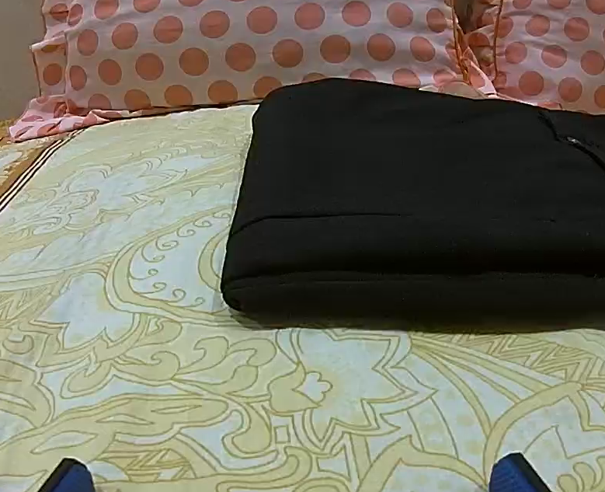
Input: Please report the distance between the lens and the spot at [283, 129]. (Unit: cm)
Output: 26.4 cm.
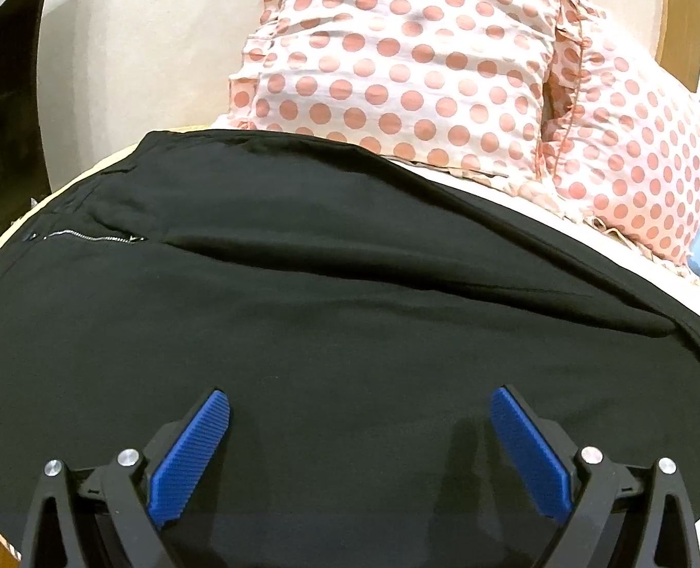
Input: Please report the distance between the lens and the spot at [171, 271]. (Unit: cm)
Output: 15.8 cm.
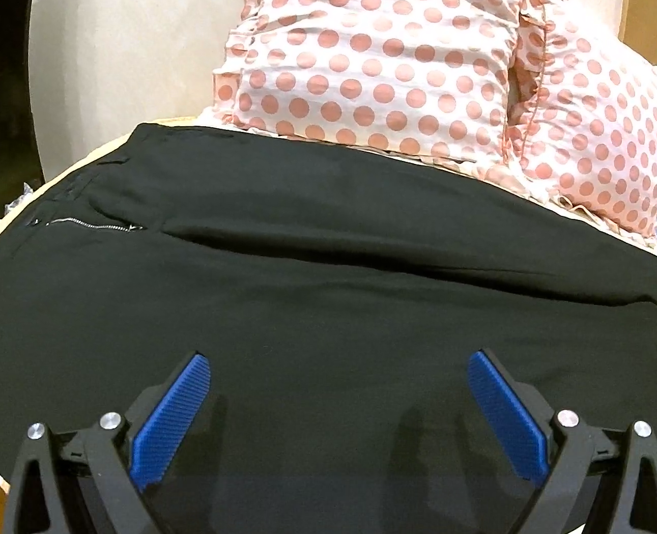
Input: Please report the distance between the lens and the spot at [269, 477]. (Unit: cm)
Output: 9.9 cm.
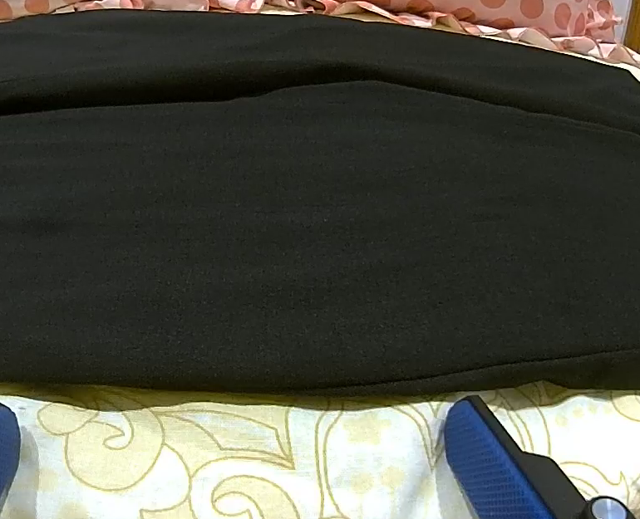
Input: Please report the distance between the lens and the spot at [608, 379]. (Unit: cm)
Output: 12.8 cm.
